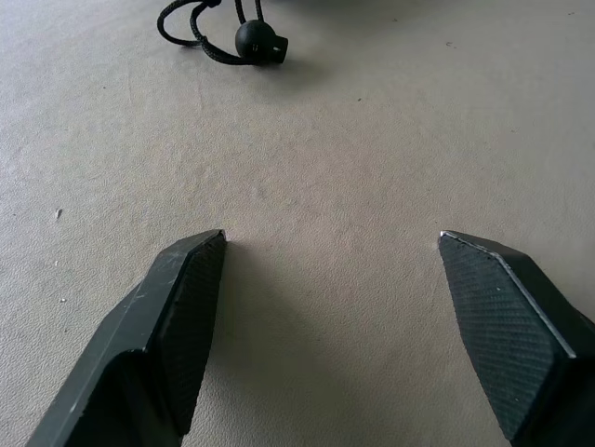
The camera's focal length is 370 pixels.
The range from the camera to the spot at pixel (539, 283) is 6.7 cm.
In the comparison between the spot at pixel (420, 353) and the spot at pixel (342, 128), the closer to the camera is the spot at pixel (420, 353).
The difference in camera distance, the spot at pixel (238, 190) minus the spot at pixel (346, 340), is 2.3 cm.
Relative to the camera, the spot at pixel (314, 144) sits at a depth of 12.4 cm.
